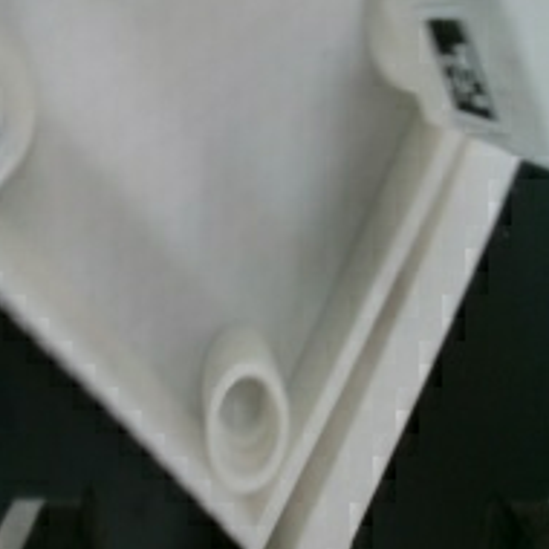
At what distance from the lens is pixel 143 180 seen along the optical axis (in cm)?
18.3

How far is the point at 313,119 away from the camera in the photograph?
193 millimetres

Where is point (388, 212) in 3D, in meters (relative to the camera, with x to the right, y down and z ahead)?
(0.047, -0.014, 0.191)

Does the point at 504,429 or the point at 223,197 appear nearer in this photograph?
the point at 223,197

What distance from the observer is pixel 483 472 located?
9.47 inches

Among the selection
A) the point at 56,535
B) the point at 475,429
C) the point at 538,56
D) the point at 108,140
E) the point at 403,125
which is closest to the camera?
the point at 56,535

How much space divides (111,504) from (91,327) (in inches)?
2.03

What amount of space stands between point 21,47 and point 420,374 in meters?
0.170

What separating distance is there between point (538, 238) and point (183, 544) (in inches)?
7.47

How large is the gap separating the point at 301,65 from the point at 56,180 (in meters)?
0.101

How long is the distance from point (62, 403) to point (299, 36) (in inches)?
5.17

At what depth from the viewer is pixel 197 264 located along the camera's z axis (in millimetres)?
192

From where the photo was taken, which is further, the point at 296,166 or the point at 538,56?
the point at 296,166

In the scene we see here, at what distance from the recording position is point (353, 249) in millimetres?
204

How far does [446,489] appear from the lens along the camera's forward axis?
238 mm

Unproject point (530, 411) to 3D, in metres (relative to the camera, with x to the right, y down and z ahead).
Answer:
(0.133, 0.040, 0.241)

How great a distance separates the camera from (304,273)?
0.203 m

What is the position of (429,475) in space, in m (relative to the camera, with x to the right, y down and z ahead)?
(0.078, 0.057, 0.234)

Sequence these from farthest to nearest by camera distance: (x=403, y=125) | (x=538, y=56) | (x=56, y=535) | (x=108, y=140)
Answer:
(x=403, y=125) > (x=108, y=140) > (x=538, y=56) > (x=56, y=535)

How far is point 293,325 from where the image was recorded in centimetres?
20.5

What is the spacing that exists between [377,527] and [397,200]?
10.0 centimetres

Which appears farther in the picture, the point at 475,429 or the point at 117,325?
the point at 475,429

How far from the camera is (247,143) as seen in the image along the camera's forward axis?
189 millimetres
